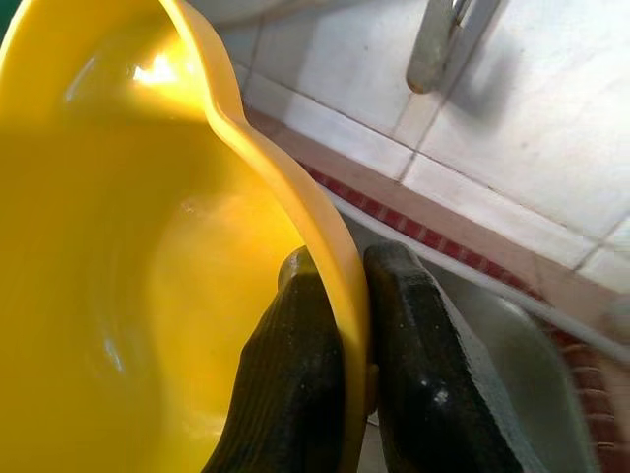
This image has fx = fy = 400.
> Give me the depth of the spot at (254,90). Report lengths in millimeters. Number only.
418
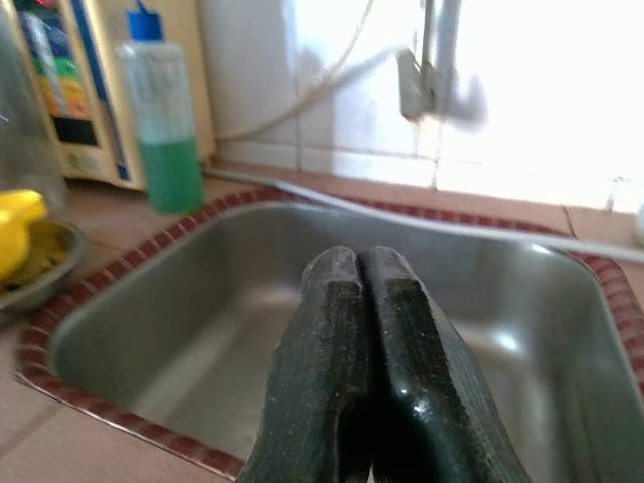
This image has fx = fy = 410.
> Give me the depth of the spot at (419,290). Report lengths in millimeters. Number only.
70
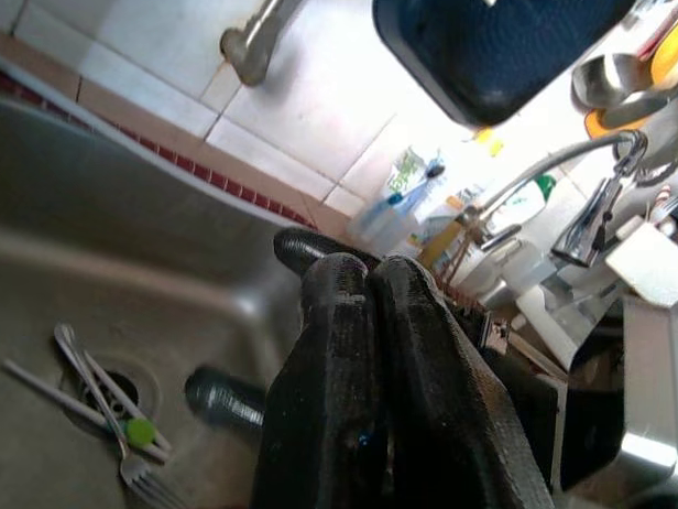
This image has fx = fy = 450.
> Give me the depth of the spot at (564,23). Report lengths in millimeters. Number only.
502
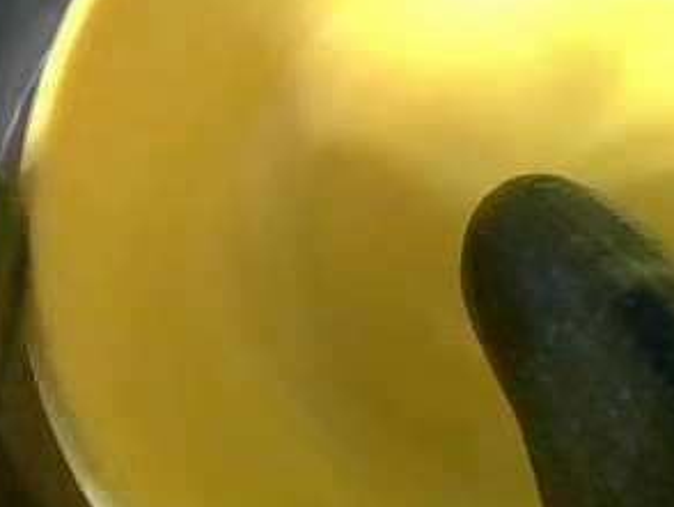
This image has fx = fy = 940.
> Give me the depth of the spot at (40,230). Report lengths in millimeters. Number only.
97
